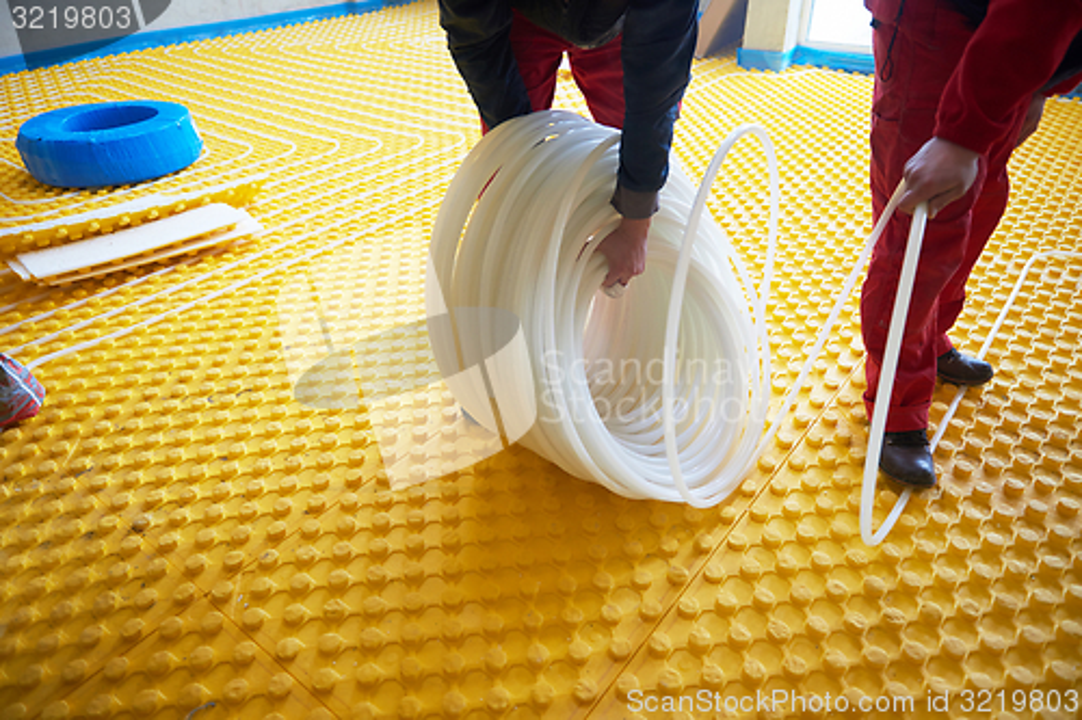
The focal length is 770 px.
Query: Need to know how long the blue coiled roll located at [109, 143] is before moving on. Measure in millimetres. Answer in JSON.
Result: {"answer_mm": 616}
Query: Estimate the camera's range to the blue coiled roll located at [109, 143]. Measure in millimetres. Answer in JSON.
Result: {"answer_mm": 2612}
